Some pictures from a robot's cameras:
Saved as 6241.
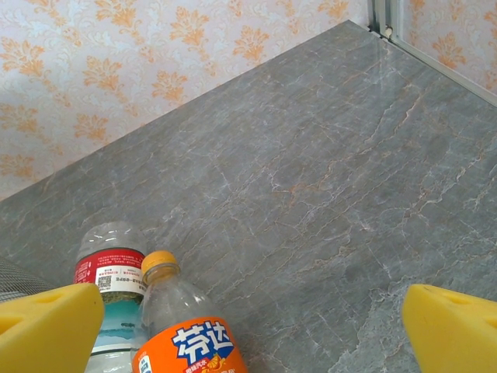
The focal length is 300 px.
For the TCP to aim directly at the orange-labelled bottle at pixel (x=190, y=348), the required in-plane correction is 4 centimeters left and 10 centimeters down.
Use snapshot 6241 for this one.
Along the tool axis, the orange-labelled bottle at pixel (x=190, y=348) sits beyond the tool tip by 5 centimeters.
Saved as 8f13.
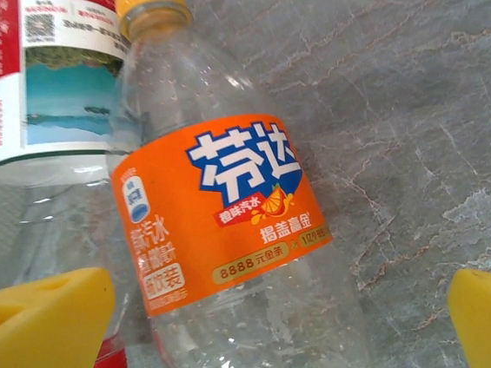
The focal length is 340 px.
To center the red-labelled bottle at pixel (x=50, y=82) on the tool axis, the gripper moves 9 centimeters left and 4 centimeters up.
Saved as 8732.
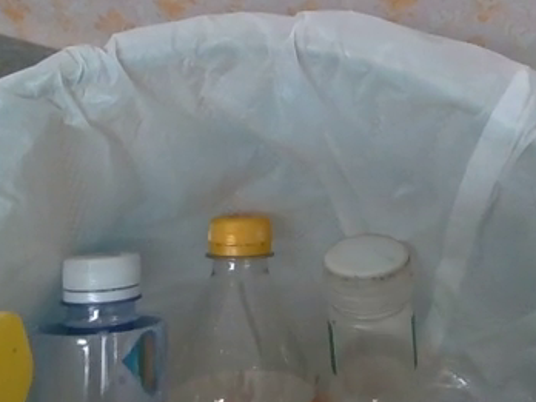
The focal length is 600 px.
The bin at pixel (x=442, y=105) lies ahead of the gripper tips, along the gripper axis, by 13 centimeters.
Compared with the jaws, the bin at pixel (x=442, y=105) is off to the right.
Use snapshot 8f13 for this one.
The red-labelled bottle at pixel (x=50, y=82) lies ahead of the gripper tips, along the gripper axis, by 7 centimeters.
